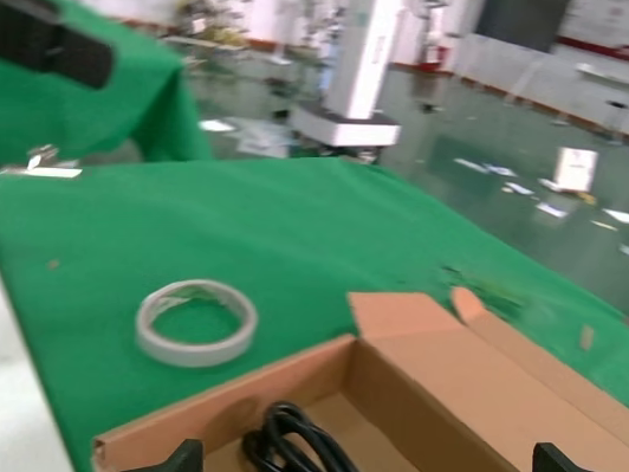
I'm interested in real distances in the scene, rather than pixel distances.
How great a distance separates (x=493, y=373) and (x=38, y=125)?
1.121 meters

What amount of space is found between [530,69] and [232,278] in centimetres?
651.9

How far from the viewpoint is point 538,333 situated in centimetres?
48.1

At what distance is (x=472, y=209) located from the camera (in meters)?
3.012

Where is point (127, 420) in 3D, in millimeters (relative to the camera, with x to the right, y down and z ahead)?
(-118, 116, 292)

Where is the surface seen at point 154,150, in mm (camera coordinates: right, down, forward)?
(-476, -253, 1419)

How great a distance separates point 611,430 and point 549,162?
457.6 cm

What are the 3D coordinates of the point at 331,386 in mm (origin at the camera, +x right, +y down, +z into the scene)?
(13, 112, 340)

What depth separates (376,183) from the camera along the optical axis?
78.4 cm

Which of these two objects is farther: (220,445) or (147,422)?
(220,445)

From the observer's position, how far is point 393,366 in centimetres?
31.4

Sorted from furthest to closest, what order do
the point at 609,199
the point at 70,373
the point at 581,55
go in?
1. the point at 581,55
2. the point at 609,199
3. the point at 70,373

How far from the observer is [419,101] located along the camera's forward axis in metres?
5.678

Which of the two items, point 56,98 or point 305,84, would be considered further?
point 305,84

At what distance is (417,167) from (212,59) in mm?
2849

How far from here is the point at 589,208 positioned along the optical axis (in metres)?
3.500

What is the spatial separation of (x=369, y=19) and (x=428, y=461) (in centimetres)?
298.8

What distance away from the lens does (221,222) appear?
0.547 m

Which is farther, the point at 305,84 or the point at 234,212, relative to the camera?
the point at 305,84

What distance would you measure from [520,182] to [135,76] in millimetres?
3290

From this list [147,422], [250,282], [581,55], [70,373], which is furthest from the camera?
[581,55]

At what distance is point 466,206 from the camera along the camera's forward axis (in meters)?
3.057

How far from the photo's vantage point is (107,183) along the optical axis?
1.878ft
